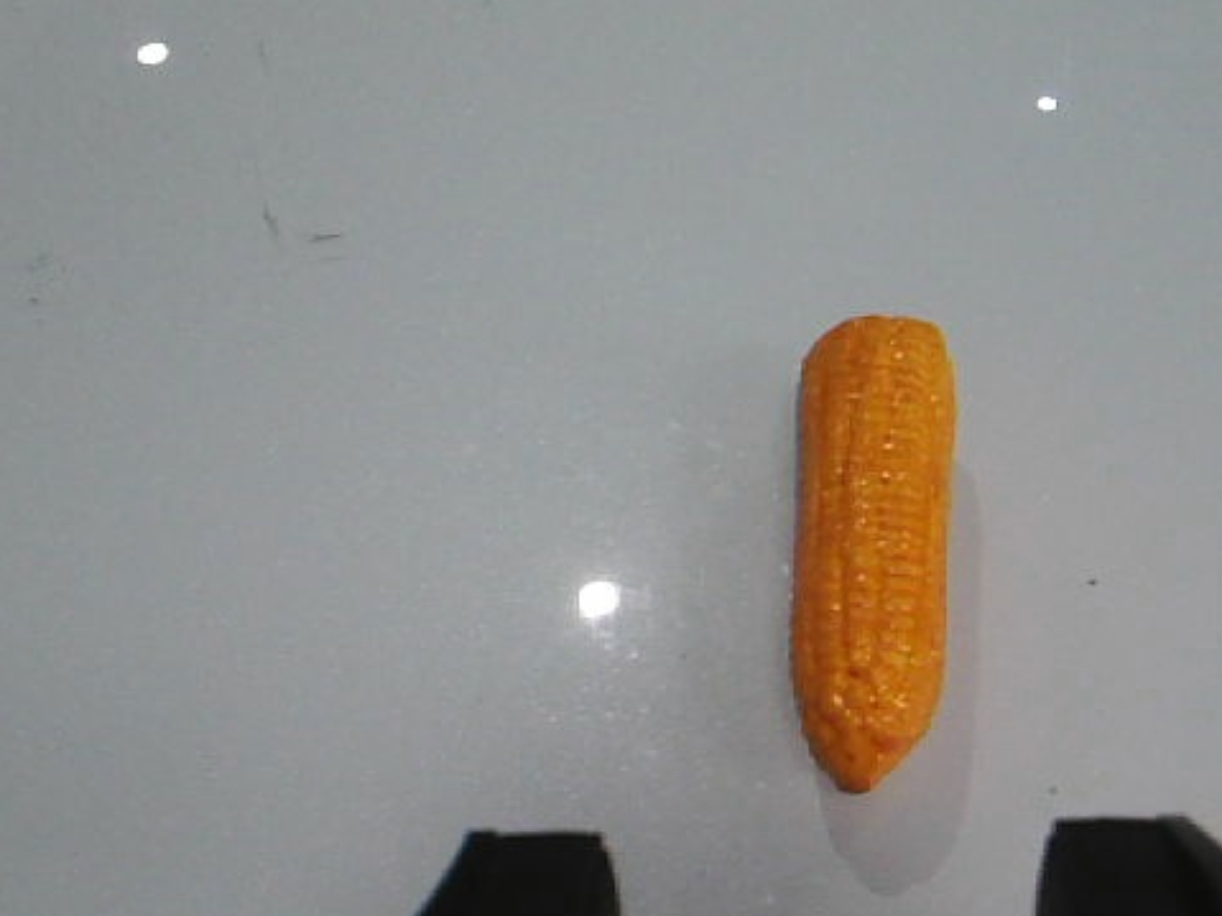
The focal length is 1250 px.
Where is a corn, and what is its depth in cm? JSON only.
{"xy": [876, 544], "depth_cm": 30.9}
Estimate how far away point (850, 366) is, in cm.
33.5
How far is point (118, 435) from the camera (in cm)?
37.7
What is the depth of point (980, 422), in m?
0.38
